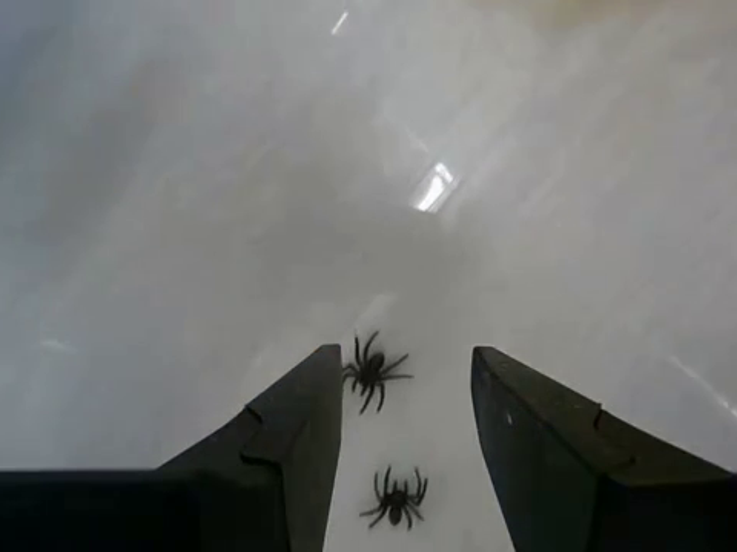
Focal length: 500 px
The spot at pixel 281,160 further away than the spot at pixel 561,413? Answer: yes
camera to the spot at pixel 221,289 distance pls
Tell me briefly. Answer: 201 mm from the camera.
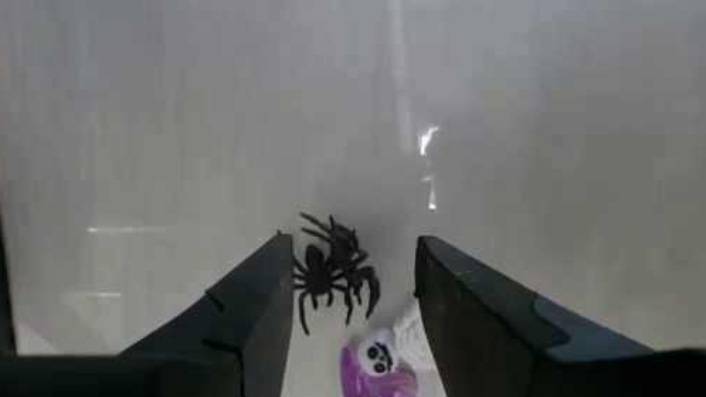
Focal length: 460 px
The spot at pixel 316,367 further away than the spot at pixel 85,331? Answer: no
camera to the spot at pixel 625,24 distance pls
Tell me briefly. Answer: 120 mm from the camera.
